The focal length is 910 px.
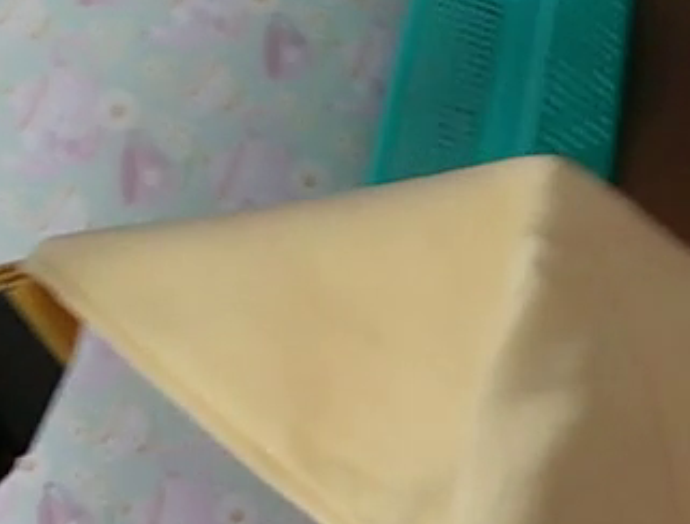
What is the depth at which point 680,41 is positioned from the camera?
0.65 metres

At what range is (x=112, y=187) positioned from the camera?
0.78 meters

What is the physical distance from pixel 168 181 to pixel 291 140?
13.0 cm

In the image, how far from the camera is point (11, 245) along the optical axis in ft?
2.41

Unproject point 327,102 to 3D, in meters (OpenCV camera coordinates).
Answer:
(-0.019, -0.155, 0.882)

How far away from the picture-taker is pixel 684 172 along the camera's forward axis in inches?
23.71

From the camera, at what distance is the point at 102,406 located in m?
0.76

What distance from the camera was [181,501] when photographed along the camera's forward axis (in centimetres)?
77.6

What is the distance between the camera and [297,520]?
82.2 cm

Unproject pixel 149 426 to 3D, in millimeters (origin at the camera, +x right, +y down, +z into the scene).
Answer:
(-174, 143, 774)

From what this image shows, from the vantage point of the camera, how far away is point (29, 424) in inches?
11.63

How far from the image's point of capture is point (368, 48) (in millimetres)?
907

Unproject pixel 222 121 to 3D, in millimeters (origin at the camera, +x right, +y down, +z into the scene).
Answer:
(-116, -128, 833)
